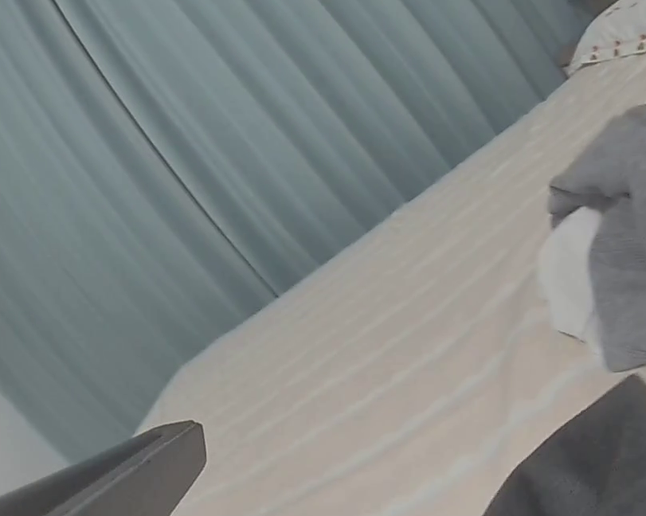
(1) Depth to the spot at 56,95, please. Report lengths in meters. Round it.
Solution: Depth: 1.41 m.
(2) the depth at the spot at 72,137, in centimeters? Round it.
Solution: 145 cm, roughly.
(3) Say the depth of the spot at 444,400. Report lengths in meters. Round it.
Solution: Roughly 0.33 m.
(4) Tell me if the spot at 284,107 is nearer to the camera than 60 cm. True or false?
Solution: false
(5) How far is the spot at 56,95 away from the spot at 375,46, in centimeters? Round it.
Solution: Estimated: 123 cm.
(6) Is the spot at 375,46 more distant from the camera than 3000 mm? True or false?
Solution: false
